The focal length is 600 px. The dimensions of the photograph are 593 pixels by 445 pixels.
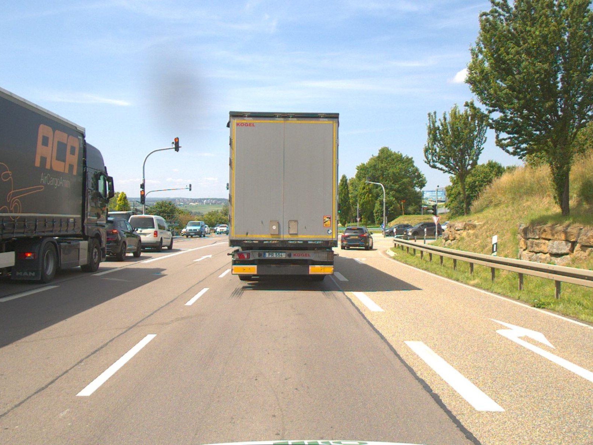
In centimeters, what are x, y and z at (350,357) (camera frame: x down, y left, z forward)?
(152, -64, 710)

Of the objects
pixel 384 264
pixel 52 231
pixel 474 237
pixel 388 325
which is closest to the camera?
pixel 388 325

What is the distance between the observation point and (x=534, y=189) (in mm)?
25692

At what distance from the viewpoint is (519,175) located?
28011 millimetres

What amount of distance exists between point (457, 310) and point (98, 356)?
6.72 meters

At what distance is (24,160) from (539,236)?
48.7 ft

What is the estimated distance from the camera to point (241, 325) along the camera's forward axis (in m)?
9.26

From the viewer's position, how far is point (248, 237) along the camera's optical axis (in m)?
13.7

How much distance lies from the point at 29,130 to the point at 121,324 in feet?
20.6

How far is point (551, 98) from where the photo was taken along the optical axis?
17.5m

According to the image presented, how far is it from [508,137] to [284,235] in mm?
9005

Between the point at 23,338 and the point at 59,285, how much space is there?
22.9 feet

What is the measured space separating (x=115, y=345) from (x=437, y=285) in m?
10.3

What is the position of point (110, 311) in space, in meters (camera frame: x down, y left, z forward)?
(1.46, 3.19, 10.24)

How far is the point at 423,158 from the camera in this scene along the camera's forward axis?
3121 cm

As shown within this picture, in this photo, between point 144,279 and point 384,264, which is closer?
point 144,279

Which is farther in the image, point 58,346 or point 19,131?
point 19,131

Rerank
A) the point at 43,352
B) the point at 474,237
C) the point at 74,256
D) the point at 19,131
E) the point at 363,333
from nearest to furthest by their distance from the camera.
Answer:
the point at 43,352 → the point at 363,333 → the point at 19,131 → the point at 74,256 → the point at 474,237

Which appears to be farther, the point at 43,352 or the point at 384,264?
the point at 384,264

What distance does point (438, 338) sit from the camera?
8.33m

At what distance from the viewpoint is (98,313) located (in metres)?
9.99

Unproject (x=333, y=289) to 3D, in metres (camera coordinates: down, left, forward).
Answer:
(1.52, -0.88, 14.32)

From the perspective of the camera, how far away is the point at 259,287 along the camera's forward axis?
14.3 m
